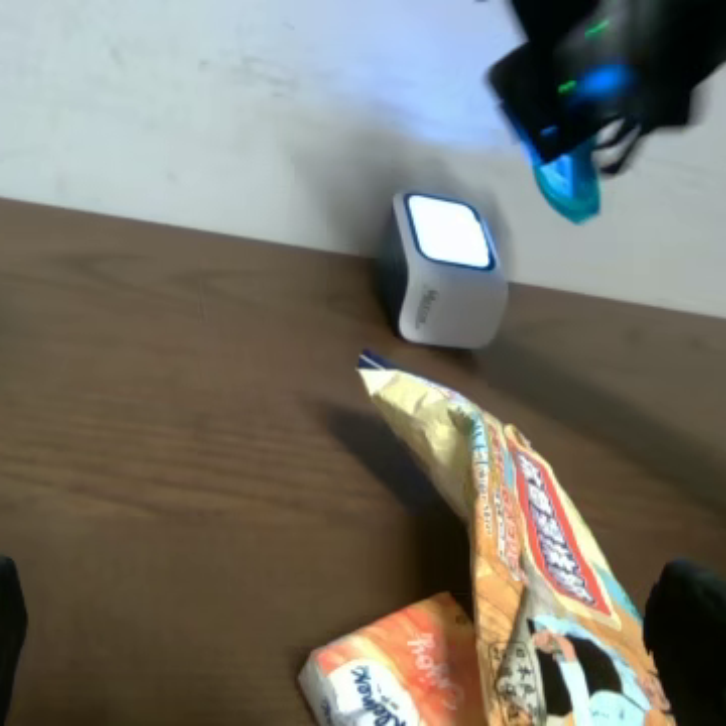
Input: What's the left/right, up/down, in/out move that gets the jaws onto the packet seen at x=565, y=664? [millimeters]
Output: 82 right / 120 down / 85 forward
